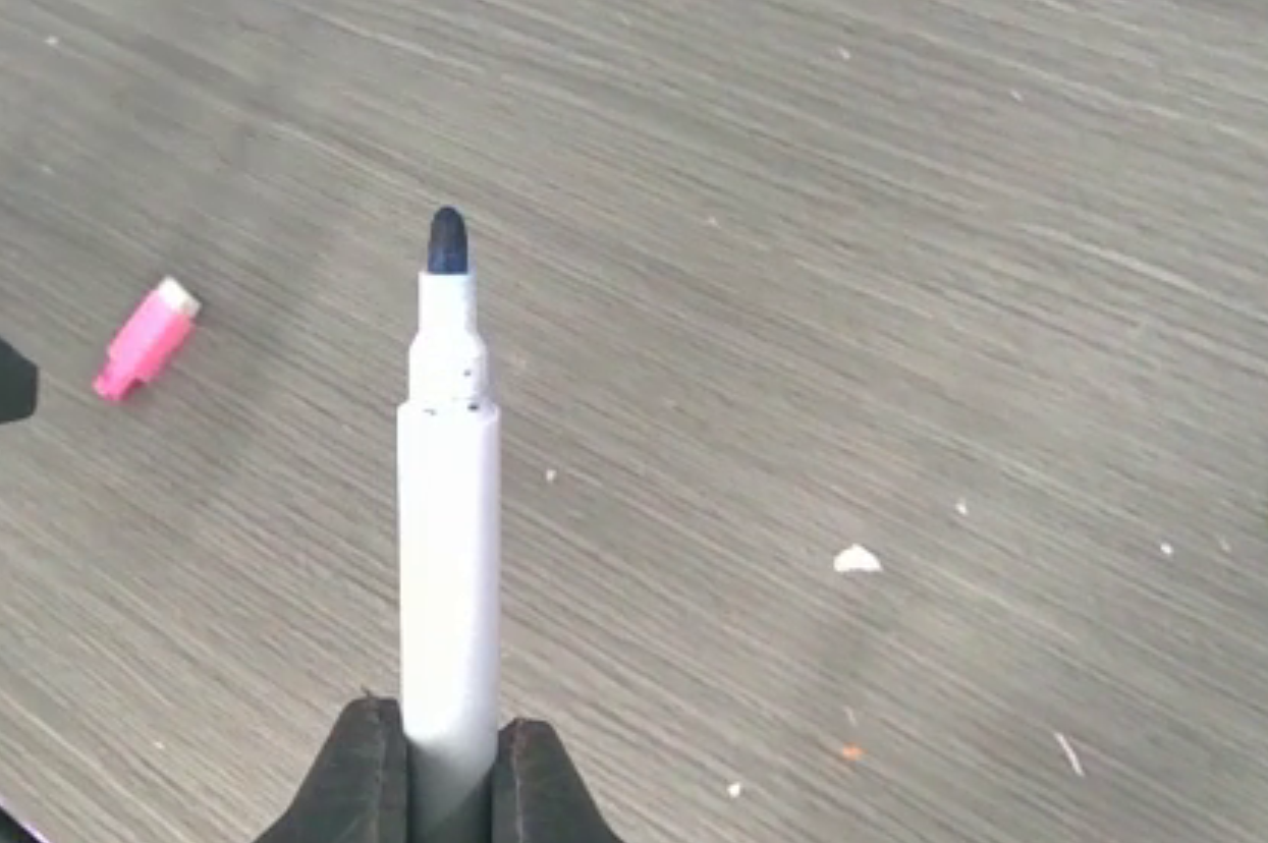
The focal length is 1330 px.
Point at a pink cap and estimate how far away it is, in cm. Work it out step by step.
Pixel: (163, 319)
Edge pixels: (105, 398), (185, 290)
Span in pixels = sqrt((185 - 105)**2 + (398 - 290)**2) = 134 px
Actual span ~ 4.1 cm
Depth = focal length * actual span / span in pixels = 1330 * 4.1 / 134 = 40.7 cm
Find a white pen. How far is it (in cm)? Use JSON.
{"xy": [450, 419], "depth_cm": 11.2}
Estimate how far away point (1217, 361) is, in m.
0.295
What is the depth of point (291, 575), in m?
0.378
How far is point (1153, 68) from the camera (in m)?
0.308
